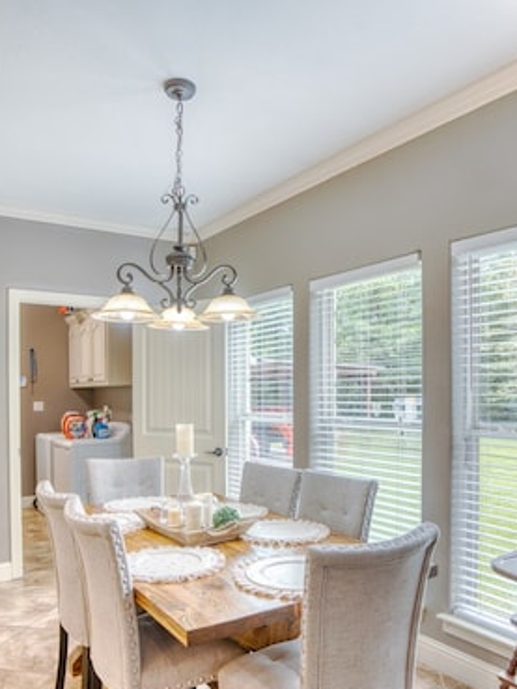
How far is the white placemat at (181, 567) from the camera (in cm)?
189.6
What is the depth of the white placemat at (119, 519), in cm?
242.0
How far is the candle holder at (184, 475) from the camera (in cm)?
241.0
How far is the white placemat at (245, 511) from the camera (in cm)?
255.5
